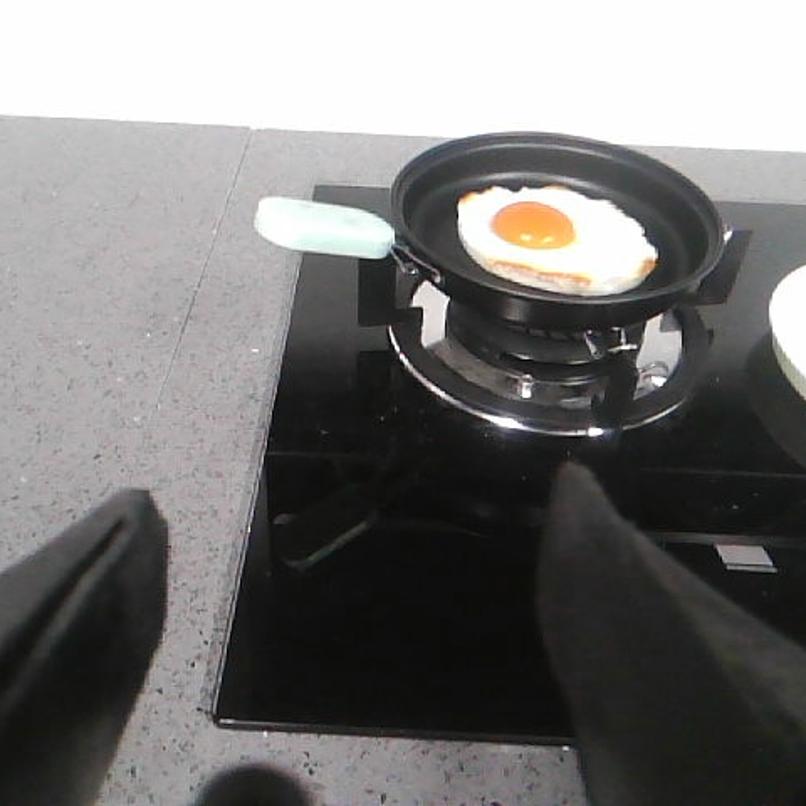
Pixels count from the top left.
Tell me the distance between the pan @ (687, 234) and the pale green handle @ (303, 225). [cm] 20.5 centimeters
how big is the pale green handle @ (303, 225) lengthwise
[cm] 6.1 centimeters
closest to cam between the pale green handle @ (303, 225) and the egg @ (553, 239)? the pale green handle
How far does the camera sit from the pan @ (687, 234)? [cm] 41.8 centimeters
